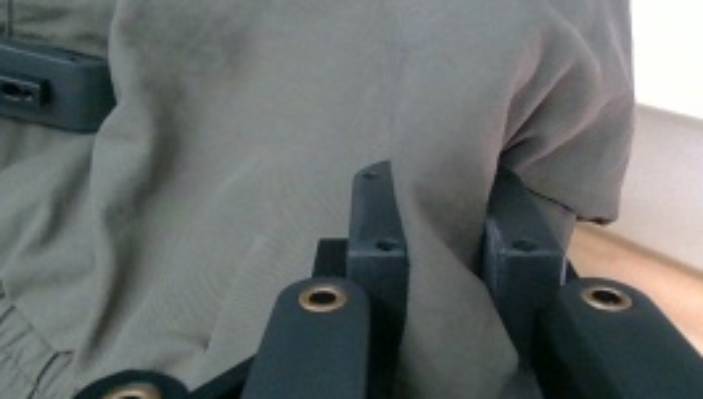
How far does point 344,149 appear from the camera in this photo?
12.9cm

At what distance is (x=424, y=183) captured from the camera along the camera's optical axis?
0.279 feet

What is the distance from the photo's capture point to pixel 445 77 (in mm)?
87

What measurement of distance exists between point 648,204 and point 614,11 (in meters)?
0.124

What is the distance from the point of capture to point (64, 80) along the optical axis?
17.8 cm

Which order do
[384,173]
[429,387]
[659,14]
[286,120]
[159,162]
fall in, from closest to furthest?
[429,387], [384,173], [286,120], [159,162], [659,14]

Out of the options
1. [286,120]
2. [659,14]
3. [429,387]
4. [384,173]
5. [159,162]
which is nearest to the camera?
[429,387]

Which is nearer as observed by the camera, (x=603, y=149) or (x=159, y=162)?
(x=603, y=149)

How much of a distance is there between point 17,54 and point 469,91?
0.492ft

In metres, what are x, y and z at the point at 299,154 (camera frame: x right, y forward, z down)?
(-0.012, 0.142, -0.011)

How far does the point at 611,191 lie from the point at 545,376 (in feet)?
0.192

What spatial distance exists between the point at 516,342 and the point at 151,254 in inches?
4.78

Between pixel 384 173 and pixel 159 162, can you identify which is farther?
pixel 159 162

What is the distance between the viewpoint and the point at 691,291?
22.4 cm

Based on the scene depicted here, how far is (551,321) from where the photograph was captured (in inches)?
2.81

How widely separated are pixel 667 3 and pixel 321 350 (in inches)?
13.89

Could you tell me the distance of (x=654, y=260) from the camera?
0.776ft

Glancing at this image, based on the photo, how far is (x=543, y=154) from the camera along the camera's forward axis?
4.00 inches

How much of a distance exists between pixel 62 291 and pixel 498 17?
0.509 ft

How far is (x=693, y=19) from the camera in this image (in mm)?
318

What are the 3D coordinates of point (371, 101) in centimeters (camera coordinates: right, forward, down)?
(0.4, 12.4, -2.1)

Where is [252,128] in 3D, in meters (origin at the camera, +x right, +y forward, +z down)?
(-0.027, 0.160, -0.020)
